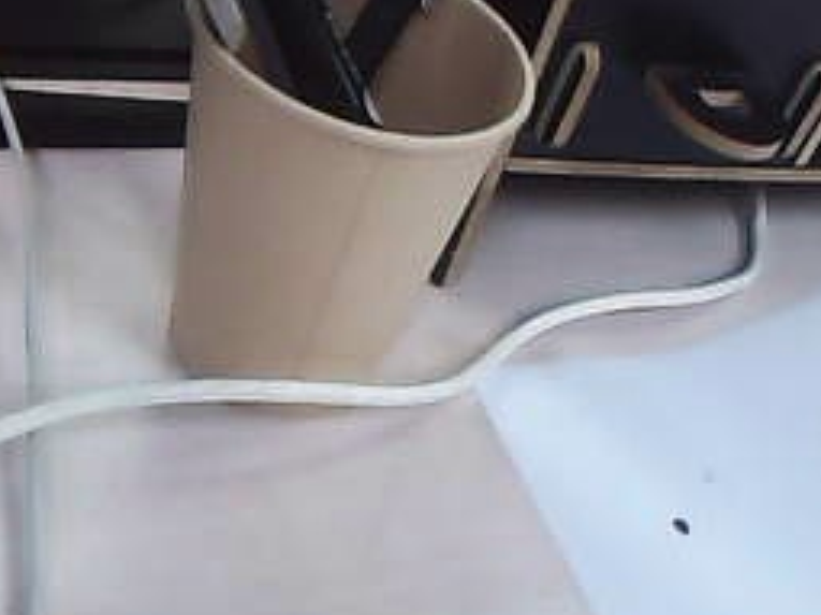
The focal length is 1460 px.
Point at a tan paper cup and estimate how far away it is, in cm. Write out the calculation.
Position in the image: (317, 217)
Edge pixels: (185, 172), (478, 187)
Apparent span = √((478 - 185)² + (187 - 172)²) = 293 px
Actual span ≈ 6.3 cm
Depth = focal length · actual span / apparent span = 1460 · 6.3 / 293 = 31.4 cm
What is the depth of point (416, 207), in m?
0.31
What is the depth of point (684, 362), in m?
0.43
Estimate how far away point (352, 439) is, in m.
0.36
